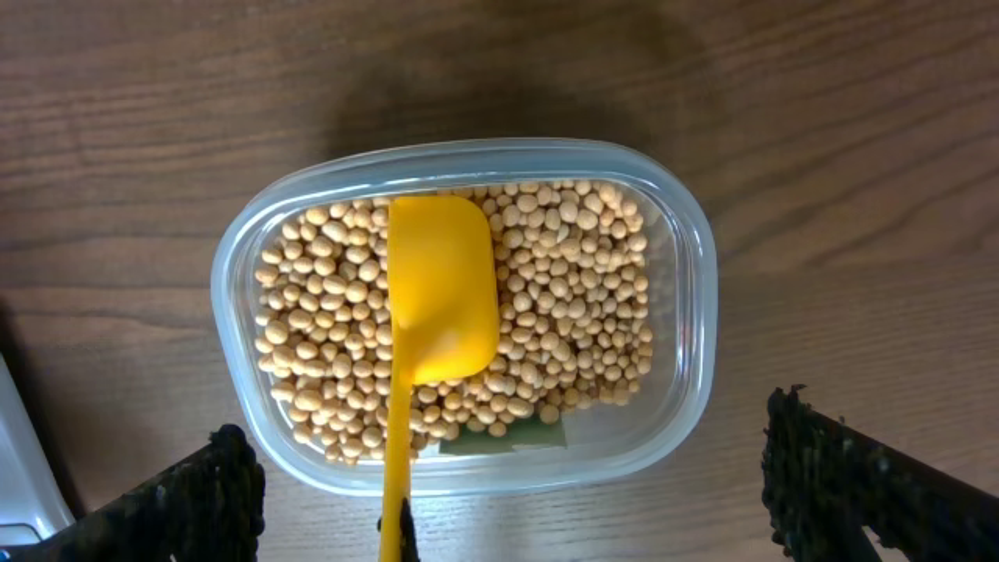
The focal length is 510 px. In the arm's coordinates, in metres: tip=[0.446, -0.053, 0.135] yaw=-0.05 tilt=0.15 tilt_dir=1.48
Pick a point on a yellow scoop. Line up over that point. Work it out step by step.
Yellow scoop: pixel (442, 273)
Where the gripper would land: (494, 330)
Error right in the image ≈ -0.016 m
Error up in the image ≈ 0.018 m
Image right, in the arm's axes = (cos(yaw), sin(yaw)) = (cos(-0.05), sin(-0.05)) = (0.999, -0.050)
Image up, in the arm's axes = (-sin(yaw), cos(yaw)) = (0.050, 0.999)
Move = error right × image right + error up × image up = -0.016 × (0.999, -0.050) + 0.018 × (0.050, 0.999) = (-0.015, 0.019) m
Target = tip + move = (0.446, -0.053) + (-0.015, 0.019) = (0.431, -0.034) m
Length of the move = √((-0.015)² + 0.019²) = 0.024 m
Already lined up (within 0.02 m)? 0.024 ≥ 0.02, so no
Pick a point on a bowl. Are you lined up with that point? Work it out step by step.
Bowl: pixel (618, 437)
Where the gripper would land: (494, 330)
Error right in the image ≈ 0.045 m
Error up in the image ≈ -0.047 m
Image right, in the arm's axes = (cos(yaw), sin(yaw)) = (cos(-0.05), sin(-0.05)) = (0.999, -0.050)
Image up, in the arm's axes = (-sin(yaw), cos(yaw)) = (0.050, 0.999)
Move = error right × image right + error up × image up = 0.045 × (0.999, -0.050) + (-0.047) × (0.050, 0.999) = (0.043, -0.049) m
Target = tip + move = (0.446, -0.053) + (0.043, -0.049) = (0.489, -0.102) m
Length of the move = √(0.043² + (-0.049)²) = 0.065 m
Lined up (within 0.02 m)? 0.065 ≥ 0.02, so no
